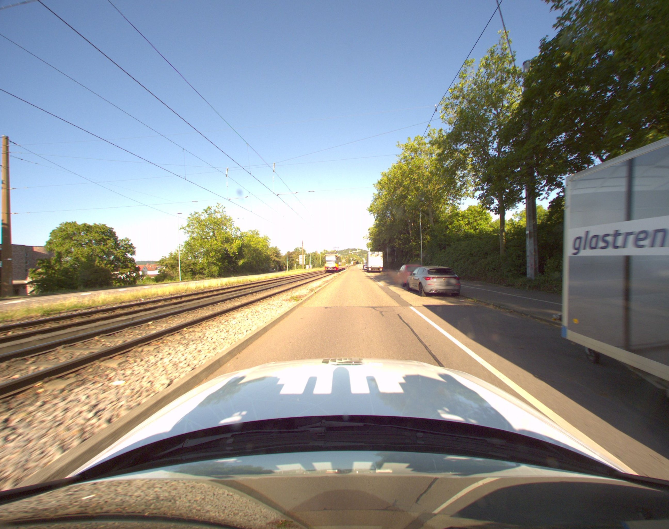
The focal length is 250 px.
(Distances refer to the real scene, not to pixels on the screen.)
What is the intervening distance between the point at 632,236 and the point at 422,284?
908 centimetres

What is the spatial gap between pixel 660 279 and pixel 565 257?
1102 millimetres

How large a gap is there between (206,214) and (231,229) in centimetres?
519

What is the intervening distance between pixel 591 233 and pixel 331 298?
354 inches

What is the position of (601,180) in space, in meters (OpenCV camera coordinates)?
(2.98, -0.92, 2.84)

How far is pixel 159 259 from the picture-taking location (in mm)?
37539

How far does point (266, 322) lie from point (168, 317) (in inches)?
137

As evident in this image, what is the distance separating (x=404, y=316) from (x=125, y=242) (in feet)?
164

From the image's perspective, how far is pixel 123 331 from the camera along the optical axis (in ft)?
19.2

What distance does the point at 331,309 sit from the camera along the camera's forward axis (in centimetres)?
848

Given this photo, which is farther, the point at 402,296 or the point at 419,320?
the point at 402,296

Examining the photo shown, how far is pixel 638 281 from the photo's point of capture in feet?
8.06

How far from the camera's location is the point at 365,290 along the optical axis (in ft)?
48.7

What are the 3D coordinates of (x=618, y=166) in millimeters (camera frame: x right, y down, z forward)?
(2987, -1012, 2678)

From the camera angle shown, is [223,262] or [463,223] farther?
[223,262]

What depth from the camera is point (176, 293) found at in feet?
45.7

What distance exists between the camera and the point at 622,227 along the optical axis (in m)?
2.61

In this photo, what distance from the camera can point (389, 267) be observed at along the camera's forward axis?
2446 inches

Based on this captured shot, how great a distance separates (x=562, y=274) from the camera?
11.1ft

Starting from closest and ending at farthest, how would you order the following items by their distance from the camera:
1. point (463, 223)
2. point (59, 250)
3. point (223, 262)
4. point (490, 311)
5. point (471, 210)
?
point (490, 311) → point (463, 223) → point (471, 210) → point (59, 250) → point (223, 262)

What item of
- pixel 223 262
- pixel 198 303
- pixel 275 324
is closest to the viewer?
pixel 275 324

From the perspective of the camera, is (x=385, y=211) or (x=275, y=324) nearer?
(x=275, y=324)

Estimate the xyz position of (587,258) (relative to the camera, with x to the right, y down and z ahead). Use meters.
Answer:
(3.00, -0.05, 3.03)
